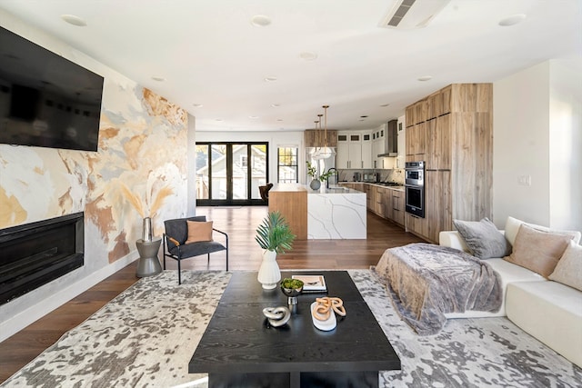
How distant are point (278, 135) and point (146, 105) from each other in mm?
5938

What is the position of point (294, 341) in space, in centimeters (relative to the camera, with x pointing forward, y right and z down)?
(162, 2, 81)

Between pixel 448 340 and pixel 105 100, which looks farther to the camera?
pixel 105 100

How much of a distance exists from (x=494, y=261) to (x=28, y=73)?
462 cm

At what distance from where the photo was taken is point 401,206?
668 centimetres

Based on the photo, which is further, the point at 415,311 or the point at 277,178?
the point at 277,178

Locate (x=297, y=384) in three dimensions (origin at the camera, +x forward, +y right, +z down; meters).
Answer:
(1.49, 0.03, 0.97)

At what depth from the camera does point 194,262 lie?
4348 millimetres

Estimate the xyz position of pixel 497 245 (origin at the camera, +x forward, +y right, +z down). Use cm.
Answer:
(307, 216, 54)

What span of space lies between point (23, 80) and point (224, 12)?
1.77 m

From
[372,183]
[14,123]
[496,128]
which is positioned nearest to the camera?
[14,123]

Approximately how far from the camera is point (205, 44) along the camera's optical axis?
307cm

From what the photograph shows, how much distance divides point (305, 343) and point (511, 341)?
1.81m

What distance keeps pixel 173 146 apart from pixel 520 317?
5715 millimetres

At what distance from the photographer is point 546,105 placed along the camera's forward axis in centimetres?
368

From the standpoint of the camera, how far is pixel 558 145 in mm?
3682

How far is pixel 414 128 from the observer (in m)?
5.98

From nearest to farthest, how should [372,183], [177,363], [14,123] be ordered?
1. [177,363]
2. [14,123]
3. [372,183]

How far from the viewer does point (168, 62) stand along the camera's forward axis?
3.58 metres

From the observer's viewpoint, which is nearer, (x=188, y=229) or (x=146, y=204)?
(x=188, y=229)

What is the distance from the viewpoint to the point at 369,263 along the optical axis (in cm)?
421

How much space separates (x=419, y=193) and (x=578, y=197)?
2.27m

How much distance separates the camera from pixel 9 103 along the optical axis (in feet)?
7.73
